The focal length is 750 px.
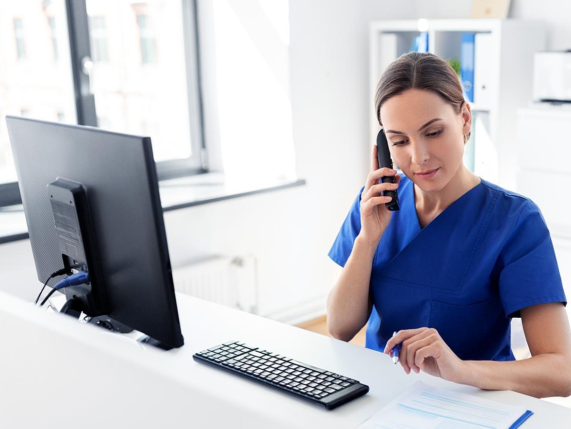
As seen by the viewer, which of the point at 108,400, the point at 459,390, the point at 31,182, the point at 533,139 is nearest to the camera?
the point at 108,400

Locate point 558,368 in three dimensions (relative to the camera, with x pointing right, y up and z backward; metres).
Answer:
(0.51, -0.29, -1.37)

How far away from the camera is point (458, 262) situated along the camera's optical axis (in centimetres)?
158

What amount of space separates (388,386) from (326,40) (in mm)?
2801

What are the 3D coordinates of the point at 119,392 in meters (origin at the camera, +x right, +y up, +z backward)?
(-0.12, -0.13, -0.57)

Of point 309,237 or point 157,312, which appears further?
point 309,237

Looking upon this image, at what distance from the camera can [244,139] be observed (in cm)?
385

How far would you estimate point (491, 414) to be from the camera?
113cm

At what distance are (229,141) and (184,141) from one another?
0.23m

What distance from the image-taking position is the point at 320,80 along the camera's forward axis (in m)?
3.84

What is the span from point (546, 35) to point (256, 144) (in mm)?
1596

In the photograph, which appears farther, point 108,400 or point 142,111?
point 142,111

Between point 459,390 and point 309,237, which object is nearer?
point 459,390

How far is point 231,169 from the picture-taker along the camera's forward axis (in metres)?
3.89

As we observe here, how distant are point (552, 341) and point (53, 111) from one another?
2.58 metres

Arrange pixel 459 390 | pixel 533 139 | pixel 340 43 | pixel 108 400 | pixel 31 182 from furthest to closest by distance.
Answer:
pixel 340 43 > pixel 533 139 > pixel 31 182 > pixel 459 390 > pixel 108 400

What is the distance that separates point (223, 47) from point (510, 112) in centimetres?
146

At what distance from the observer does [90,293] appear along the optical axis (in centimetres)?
144

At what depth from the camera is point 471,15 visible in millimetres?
3878

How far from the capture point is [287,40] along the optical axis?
3.61m

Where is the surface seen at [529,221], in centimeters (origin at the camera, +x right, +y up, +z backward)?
(51, -1, -153)

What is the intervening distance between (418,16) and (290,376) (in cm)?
342

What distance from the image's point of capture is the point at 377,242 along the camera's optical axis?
1.63 metres
